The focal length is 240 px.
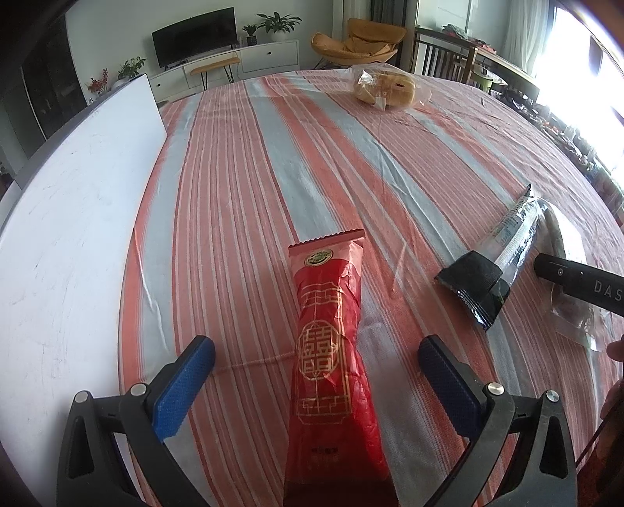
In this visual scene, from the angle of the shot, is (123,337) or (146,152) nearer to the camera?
(123,337)

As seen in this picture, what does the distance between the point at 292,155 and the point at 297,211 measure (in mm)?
74

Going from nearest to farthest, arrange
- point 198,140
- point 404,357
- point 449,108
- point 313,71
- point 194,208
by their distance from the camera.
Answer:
1. point 404,357
2. point 194,208
3. point 198,140
4. point 449,108
5. point 313,71

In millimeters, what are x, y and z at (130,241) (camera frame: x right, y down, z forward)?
(-151, -22, 153)

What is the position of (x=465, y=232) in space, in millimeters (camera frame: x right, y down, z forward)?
(113, -27, 153)

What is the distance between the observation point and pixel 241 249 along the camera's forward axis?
0.146 meters

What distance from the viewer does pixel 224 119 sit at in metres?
0.254

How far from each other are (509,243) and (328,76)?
43.1 cm

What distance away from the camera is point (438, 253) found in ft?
0.471

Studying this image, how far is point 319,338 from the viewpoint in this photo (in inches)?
3.39

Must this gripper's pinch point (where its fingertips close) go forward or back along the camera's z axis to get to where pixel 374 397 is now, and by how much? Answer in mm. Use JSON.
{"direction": "back", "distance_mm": 29}

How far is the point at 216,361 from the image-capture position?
0.363 feet

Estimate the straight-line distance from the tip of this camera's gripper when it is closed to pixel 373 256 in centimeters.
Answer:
5.6

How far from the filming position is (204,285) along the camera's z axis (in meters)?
0.134

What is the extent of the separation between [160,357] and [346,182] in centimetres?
17.7

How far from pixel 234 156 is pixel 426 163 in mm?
183

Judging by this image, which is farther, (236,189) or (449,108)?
(449,108)

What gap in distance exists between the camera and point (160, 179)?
192 mm

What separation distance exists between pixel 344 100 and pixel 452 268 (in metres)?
0.282

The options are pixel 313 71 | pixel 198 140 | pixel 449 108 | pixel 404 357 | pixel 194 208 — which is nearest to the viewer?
pixel 404 357

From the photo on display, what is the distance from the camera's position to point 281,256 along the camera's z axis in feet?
0.469

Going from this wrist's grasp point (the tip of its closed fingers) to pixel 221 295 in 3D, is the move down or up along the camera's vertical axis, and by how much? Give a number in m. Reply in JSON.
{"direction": "up", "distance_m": 0.019}

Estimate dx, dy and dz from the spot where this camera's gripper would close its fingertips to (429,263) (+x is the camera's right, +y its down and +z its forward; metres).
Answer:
(0.073, -0.038, 0.010)

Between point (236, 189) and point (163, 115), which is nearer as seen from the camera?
point (236, 189)

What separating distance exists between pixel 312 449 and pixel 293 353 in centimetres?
5.5

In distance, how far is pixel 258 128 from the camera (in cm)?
23.2

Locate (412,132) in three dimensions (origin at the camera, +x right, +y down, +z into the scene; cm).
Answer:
(11.2, -15.7, 23.0)
